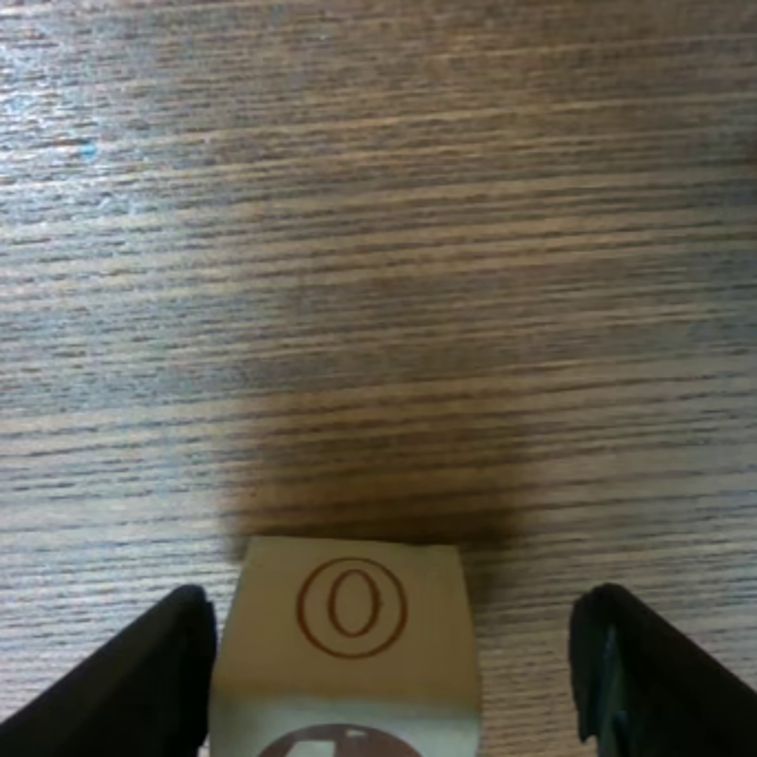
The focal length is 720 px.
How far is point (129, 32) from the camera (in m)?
0.082
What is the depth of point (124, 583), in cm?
10.9
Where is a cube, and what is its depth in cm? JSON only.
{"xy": [347, 687], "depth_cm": 8.0}
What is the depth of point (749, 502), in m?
0.107
